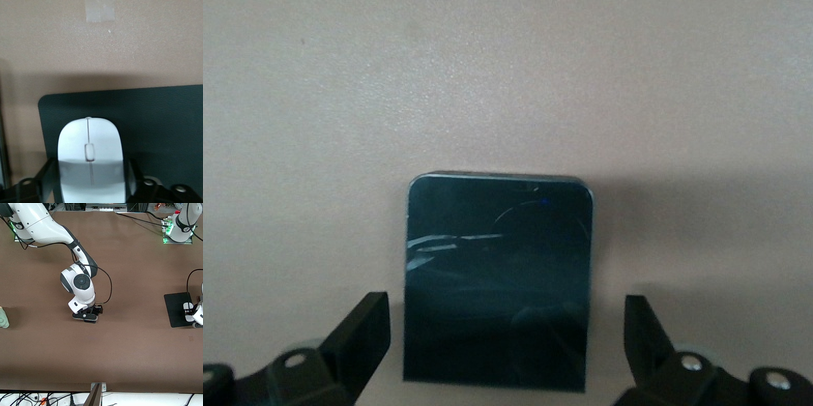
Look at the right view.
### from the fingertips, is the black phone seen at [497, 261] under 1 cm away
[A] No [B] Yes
A

